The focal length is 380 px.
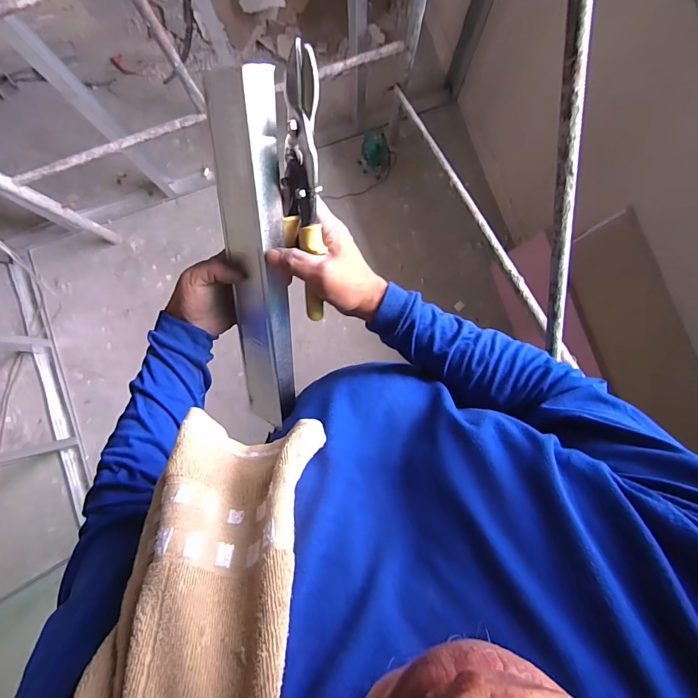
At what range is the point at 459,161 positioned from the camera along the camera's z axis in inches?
57.39

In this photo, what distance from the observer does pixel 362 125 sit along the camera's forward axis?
1392mm

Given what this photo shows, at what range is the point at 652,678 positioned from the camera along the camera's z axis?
153 mm

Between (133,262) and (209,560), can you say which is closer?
(209,560)

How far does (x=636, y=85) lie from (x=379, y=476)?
0.971 metres

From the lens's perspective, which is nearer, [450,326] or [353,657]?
[353,657]

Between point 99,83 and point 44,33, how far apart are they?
28.5cm

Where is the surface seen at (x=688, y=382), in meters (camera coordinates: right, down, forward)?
(0.775, 0.076, 0.864)

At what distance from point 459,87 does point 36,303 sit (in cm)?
174.1

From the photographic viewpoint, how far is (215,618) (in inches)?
7.66

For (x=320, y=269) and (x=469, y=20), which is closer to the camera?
(x=320, y=269)

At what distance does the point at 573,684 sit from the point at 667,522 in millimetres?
92

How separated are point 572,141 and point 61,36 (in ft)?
6.481

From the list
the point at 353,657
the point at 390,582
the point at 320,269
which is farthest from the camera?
the point at 320,269

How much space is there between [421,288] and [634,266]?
64.6 cm

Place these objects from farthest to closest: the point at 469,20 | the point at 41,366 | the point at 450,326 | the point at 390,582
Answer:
the point at 41,366 → the point at 469,20 → the point at 450,326 → the point at 390,582

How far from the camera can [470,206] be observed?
775 mm

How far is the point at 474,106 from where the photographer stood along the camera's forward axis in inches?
51.57

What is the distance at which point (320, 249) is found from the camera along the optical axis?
37.0 cm

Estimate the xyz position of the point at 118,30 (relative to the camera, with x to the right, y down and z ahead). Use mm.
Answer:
(-881, -1217, 1446)

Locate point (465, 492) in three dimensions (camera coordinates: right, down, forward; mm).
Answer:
(75, 92, 243)

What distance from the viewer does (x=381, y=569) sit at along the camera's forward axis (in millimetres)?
218

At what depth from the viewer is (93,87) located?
4.804ft
